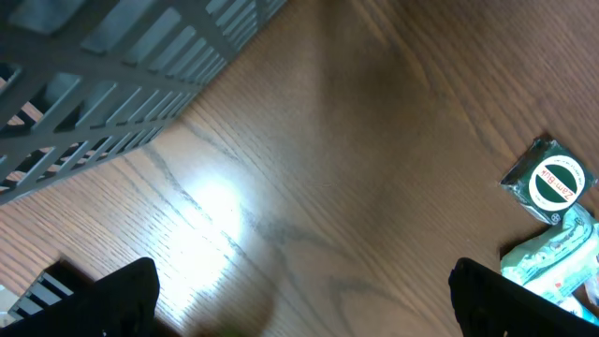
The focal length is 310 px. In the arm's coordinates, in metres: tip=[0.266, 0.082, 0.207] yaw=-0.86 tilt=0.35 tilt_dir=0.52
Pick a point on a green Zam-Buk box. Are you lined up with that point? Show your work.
Green Zam-Buk box: pixel (547, 179)
Spot straight below the gripper: (286, 177)
Gap right in the picture ≈ 0.257 m
Gap up in the picture ≈ 0.002 m
Picture right, in the arm's axes = (cos(yaw), sin(yaw)) = (cos(-0.86), sin(-0.86)) = (0.652, -0.758)
Picture up, in the arm's axes = (-sin(yaw), cos(yaw)) = (0.758, 0.652)
Move = gap right × picture right + gap up × picture up = 0.257 × (0.652, -0.758) + 0.002 × (0.758, 0.652) = (0.169, -0.194) m
Target = tip + move = (0.266, 0.082) + (0.169, -0.194) = (0.435, -0.112) m
Length of the move = √(0.169² + (-0.194)²) = 0.257 m
Lined up (within 0.02 m)? 0.257 ≥ 0.02, so no
